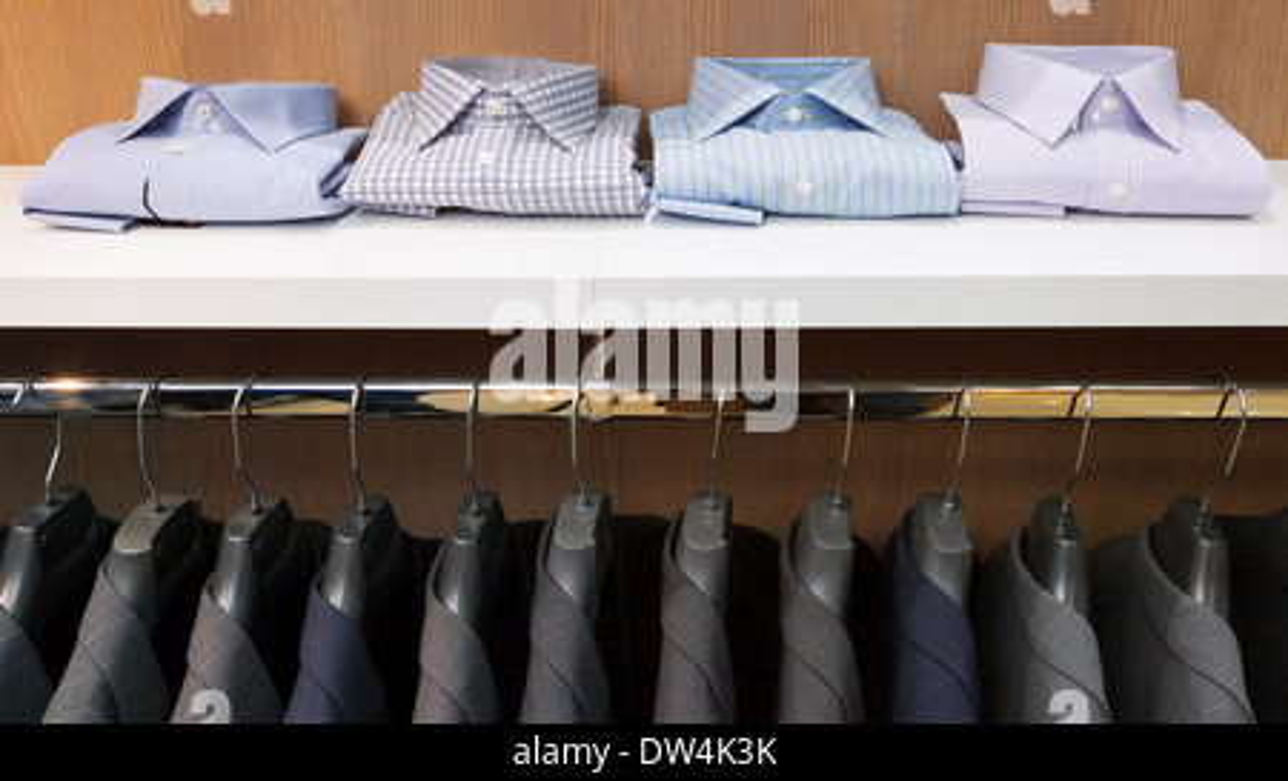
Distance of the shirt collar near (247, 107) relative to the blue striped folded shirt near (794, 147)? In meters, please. 0.449 meters.
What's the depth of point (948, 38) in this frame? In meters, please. 1.135 meters.
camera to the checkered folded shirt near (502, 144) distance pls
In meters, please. 1.059 meters.
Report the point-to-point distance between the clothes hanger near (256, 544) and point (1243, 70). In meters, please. 0.901 meters.
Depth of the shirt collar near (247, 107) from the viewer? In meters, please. 1.085 meters.
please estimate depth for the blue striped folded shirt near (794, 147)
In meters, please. 1.046 meters.
